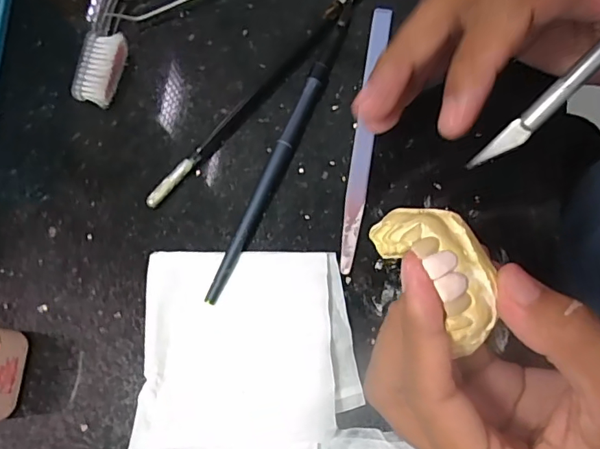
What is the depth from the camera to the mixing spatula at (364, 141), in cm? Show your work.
Opposite edges: (382, 8), (343, 274)
Physical span across the view ≈ 13.2 cm
Span in pixels = √((382 − 343)² + (274 − 8)²) = 269 px
Focal length ≈ 500 px
Distance from the camera = focal length × physical span ÷ span in pixels = 500 × 13.2 ÷ 269 = 24.5 cm
